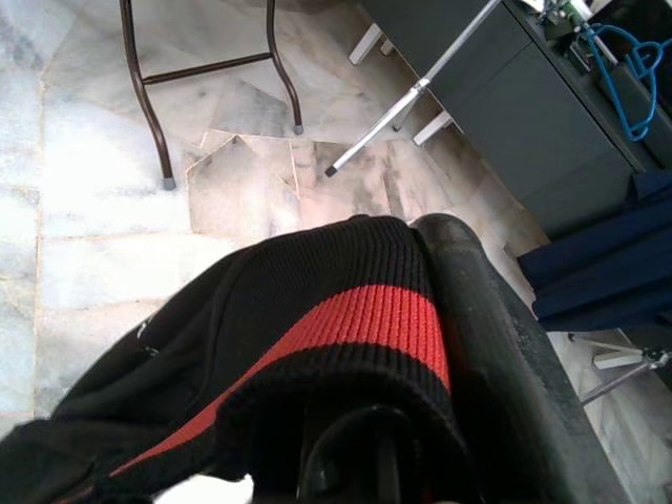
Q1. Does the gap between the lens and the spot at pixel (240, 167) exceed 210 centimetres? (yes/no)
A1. No.

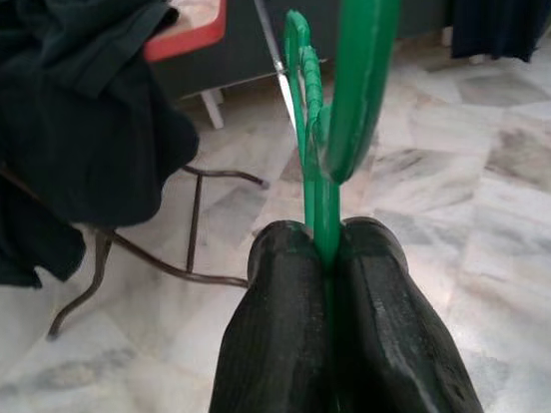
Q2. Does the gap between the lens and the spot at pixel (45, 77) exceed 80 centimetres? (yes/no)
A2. No.

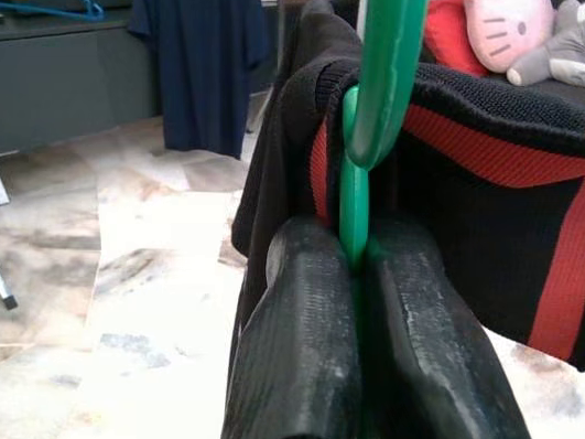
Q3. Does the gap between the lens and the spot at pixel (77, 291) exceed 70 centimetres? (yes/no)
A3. Yes.

